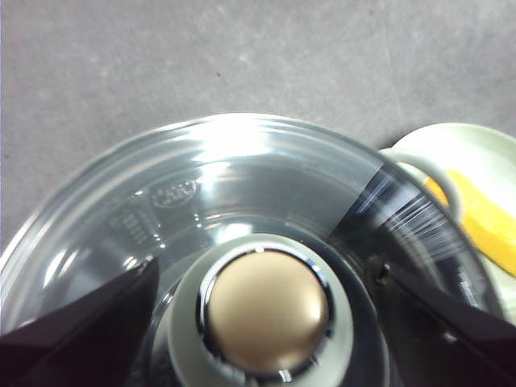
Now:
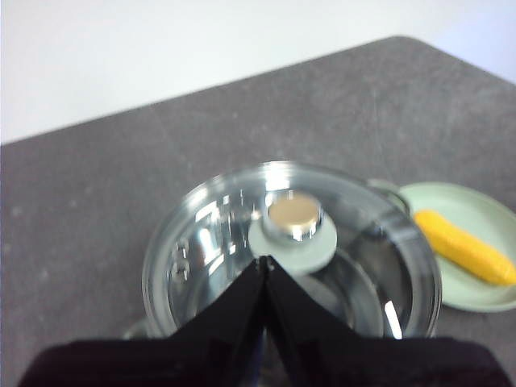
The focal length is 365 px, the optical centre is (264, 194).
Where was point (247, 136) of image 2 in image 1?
[194, 24]
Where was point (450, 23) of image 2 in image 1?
out of view
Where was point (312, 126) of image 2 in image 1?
[293, 11]
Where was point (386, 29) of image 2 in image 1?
out of view
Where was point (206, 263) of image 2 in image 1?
hidden
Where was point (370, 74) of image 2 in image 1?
out of view
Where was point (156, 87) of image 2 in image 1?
out of view
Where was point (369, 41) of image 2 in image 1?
out of view
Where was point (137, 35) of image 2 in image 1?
out of view
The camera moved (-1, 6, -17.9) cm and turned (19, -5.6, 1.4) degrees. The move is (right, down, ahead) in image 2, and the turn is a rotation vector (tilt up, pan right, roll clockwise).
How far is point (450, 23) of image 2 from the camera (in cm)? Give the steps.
In image 1: out of view, so can't triangulate
Depth by eye ≈ 110.7 cm
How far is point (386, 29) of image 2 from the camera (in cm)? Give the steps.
In image 1: out of view, so can't triangulate
Depth by eye ≈ 99.7 cm
